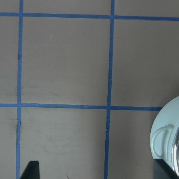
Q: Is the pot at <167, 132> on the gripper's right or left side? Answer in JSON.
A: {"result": "right"}
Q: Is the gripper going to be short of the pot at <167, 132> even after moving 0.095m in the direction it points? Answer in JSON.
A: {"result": true}
